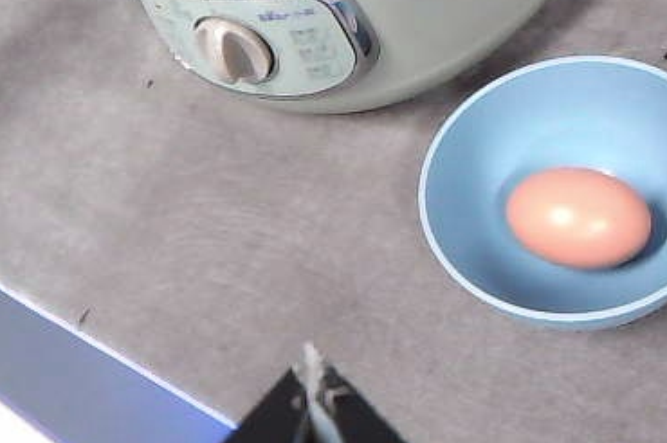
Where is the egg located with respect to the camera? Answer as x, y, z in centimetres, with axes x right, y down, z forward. (10.7, -0.4, 33.2)
